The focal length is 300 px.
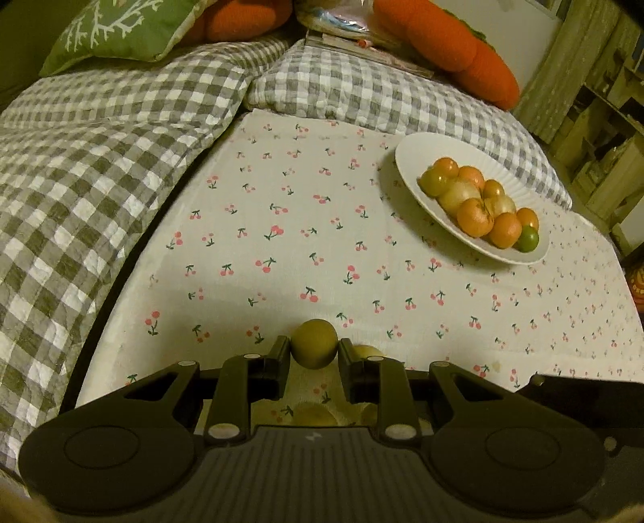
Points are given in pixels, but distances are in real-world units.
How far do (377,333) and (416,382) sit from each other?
13.2 cm

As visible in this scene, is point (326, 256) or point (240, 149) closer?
point (326, 256)

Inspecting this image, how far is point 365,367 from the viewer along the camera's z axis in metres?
0.11

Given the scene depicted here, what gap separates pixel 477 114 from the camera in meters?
0.39

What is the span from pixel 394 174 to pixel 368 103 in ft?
0.40

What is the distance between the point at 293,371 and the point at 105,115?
396 millimetres

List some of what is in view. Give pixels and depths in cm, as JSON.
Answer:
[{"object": "plate", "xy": [406, 161], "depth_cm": 29.4}]

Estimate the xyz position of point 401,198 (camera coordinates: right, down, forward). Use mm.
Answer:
(97, -85, 313)

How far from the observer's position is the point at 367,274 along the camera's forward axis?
25.1cm

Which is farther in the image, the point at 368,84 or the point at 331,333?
the point at 368,84

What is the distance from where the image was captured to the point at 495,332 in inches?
9.40

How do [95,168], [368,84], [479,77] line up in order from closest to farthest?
1. [95,168]
2. [368,84]
3. [479,77]

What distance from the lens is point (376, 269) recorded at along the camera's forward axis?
10.04 inches

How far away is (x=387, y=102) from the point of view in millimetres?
363

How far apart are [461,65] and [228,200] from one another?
0.46 metres

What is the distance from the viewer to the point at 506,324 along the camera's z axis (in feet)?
0.81

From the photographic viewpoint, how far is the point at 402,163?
0.931 ft

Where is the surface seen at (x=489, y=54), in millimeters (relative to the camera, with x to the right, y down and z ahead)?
(335, -421, 376)
